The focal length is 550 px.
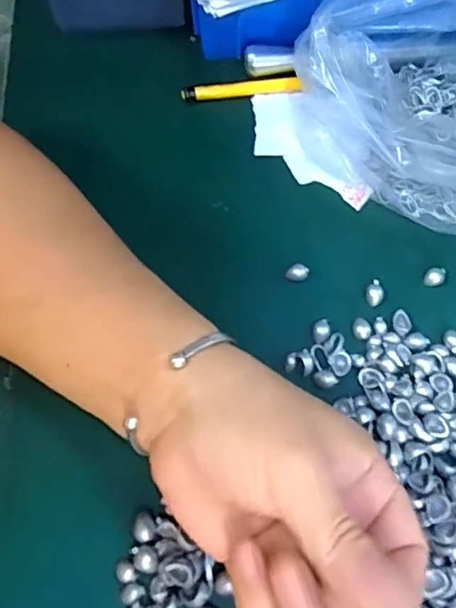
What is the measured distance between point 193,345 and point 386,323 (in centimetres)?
12.3

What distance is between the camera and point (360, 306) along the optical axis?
1.040ft

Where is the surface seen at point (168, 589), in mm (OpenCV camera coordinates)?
(-23, 116, 273)

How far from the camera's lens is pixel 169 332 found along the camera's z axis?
244 millimetres

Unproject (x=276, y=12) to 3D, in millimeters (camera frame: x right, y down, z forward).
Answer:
(32, -193, 334)

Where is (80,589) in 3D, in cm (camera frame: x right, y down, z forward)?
(-6.0, 11.7, 28.1)

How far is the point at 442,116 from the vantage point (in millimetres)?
311

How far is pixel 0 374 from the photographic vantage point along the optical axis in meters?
0.305

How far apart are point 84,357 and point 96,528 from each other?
0.085 m

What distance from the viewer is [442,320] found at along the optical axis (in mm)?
309

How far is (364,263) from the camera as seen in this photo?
0.326 metres

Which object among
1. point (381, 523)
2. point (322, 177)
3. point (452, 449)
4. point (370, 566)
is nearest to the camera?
point (370, 566)

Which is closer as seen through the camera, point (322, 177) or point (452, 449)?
point (452, 449)

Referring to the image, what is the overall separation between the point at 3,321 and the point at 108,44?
0.227 m

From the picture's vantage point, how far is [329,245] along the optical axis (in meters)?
0.334

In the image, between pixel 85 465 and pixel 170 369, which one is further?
pixel 85 465

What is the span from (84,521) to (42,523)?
1.8 cm

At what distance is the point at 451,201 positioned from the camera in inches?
12.88

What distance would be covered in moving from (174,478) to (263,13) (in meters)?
0.280

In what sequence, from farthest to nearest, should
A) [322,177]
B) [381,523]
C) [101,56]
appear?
[101,56] → [322,177] → [381,523]

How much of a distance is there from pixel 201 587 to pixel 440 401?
13.8cm

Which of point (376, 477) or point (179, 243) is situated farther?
point (179, 243)

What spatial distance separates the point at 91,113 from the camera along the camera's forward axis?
14.79 inches
